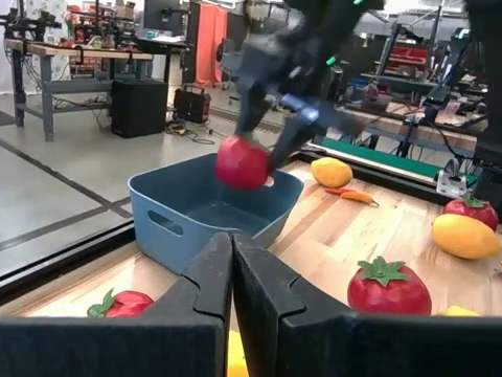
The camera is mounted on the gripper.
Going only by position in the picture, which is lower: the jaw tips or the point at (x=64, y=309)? the point at (x=64, y=309)
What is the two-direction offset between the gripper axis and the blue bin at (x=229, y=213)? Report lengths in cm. 2.7 centimeters right, then 14.2 centimeters down
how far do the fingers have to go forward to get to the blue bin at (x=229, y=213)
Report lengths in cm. 35.5 centimeters
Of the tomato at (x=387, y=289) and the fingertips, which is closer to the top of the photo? the fingertips
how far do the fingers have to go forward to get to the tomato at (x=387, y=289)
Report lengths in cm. 14.8 centimeters
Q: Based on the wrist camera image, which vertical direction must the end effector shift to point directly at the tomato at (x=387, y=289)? down
